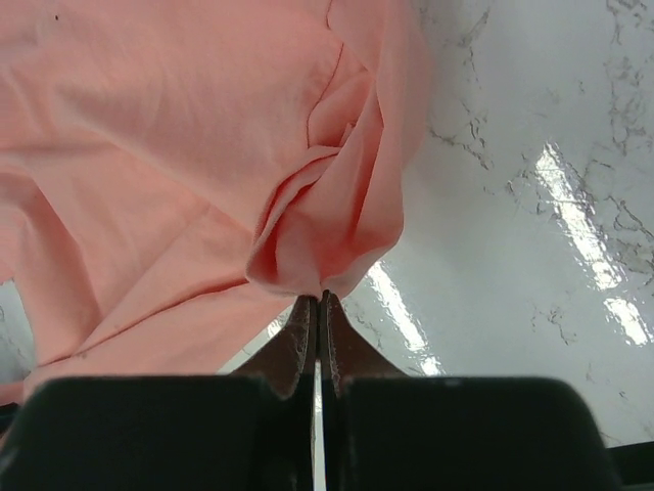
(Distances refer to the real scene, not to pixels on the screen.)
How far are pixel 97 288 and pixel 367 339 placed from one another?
213 millimetres

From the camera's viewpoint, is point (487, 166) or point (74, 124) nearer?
point (487, 166)

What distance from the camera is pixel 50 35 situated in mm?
252

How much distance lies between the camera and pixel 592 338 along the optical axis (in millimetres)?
182

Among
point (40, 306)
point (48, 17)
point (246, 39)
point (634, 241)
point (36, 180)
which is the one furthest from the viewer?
point (40, 306)

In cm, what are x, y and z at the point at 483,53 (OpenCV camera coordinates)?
(6.8, -8.3, 17.0)

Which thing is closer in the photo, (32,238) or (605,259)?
(605,259)

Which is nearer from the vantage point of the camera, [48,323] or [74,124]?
[74,124]

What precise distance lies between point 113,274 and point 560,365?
290 millimetres

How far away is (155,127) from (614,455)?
301 millimetres

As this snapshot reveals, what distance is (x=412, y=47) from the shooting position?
0.553 ft

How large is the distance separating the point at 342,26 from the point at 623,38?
11.4 cm

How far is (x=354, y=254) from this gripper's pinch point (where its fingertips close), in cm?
3.1

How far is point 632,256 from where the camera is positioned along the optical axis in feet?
0.55

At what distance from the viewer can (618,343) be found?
0.18 meters

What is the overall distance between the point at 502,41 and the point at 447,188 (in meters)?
0.07

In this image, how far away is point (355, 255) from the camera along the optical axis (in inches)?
6.70

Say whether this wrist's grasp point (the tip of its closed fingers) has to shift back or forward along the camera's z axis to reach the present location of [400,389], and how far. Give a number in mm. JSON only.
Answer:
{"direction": "back", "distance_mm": 115}

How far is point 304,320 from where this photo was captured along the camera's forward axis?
11.2 centimetres

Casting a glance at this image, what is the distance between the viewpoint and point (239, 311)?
25.3 cm

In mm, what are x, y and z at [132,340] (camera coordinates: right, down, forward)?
(-141, 68, 289)

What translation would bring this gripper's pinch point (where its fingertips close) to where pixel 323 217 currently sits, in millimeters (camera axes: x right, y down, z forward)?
(1, -33, 22)

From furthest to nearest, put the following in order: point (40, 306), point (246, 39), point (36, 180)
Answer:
point (40, 306) → point (36, 180) → point (246, 39)

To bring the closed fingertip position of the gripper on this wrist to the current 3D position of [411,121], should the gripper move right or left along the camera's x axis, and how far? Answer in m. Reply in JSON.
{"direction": "right", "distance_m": 0.041}

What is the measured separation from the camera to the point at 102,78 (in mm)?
245

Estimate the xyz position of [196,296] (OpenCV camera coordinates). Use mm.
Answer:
(-84, 32, 261)

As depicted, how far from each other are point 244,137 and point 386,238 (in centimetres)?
10.4
